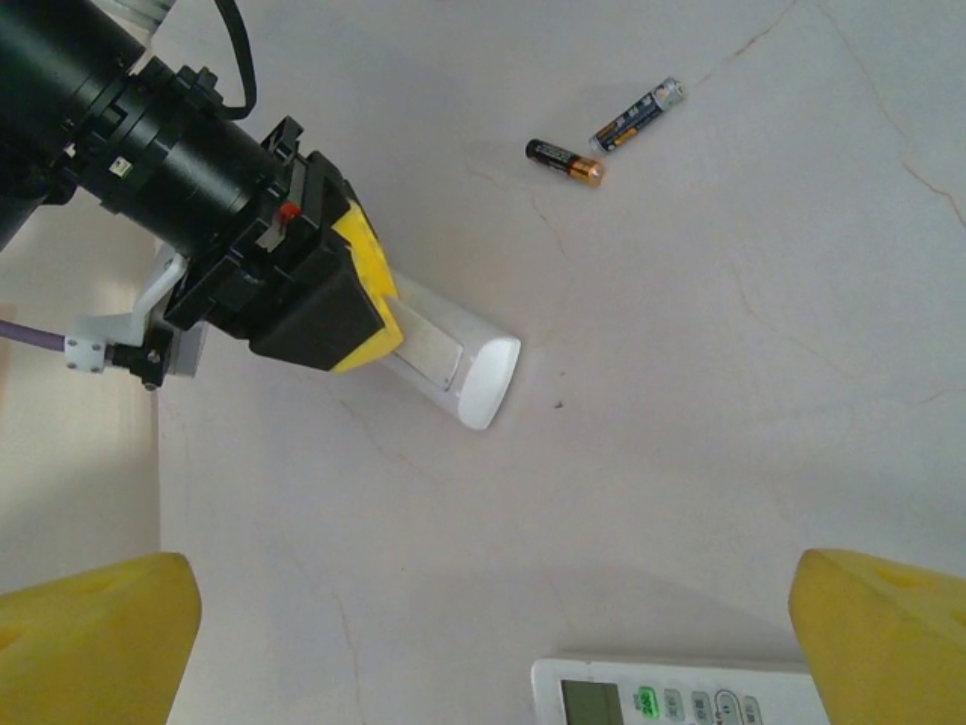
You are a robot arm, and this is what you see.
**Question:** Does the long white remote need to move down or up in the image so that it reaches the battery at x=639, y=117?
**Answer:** Up.

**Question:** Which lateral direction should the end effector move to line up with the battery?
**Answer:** Right.

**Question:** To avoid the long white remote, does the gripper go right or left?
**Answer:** Left.

